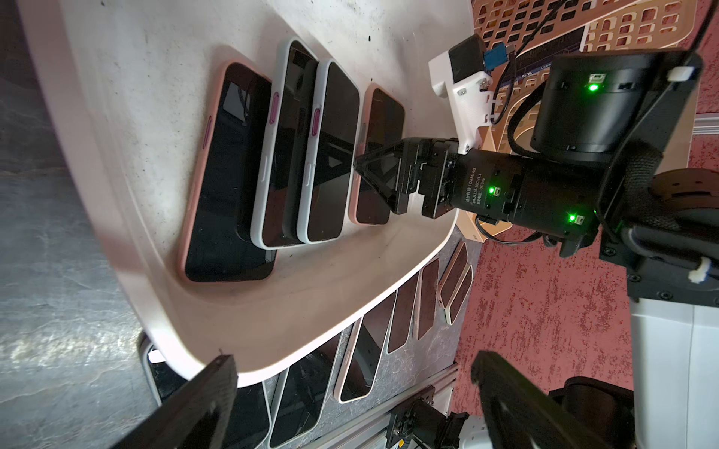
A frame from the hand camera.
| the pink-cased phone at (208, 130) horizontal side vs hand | left |
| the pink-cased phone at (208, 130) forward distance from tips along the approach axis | 4.7 in |
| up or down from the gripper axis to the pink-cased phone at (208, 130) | up |
